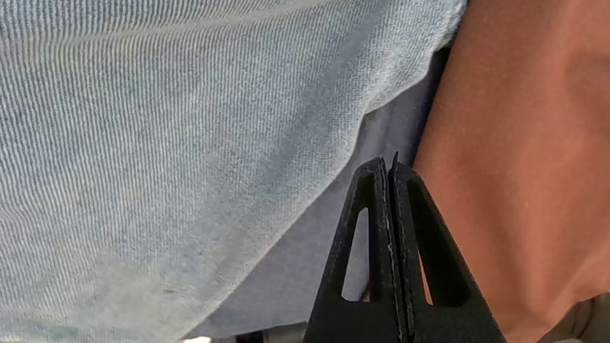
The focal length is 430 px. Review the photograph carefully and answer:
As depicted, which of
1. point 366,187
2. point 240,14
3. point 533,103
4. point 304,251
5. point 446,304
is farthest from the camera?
point 304,251

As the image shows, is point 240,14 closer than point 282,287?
Yes

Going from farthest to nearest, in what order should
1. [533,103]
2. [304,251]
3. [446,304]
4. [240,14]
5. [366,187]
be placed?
1. [304,251]
2. [533,103]
3. [240,14]
4. [366,187]
5. [446,304]

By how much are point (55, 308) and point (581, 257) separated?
0.267 m

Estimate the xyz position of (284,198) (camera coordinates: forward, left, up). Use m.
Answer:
(0.170, 0.008, -0.011)

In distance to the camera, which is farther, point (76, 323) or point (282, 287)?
point (282, 287)

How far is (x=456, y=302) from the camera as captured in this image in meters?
0.083

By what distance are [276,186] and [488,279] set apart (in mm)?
144

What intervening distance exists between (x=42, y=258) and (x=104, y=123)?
5.6 centimetres

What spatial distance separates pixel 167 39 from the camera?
14.5 cm

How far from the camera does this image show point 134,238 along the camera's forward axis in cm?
16.8

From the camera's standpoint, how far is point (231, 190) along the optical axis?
171 millimetres

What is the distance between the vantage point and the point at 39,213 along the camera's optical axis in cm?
15.4

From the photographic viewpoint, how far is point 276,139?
0.168 metres

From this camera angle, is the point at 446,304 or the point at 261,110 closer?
the point at 446,304

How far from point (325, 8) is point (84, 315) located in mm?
151

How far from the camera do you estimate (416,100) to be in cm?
18.7

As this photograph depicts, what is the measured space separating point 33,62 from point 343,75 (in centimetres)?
9.6

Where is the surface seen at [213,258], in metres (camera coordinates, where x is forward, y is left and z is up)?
(0.180, 0.037, -0.036)

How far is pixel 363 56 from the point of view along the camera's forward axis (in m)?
0.152

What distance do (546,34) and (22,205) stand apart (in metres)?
0.197

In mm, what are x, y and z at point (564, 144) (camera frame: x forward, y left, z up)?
(195, -126, 13)

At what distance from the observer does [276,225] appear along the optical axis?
17.5 centimetres
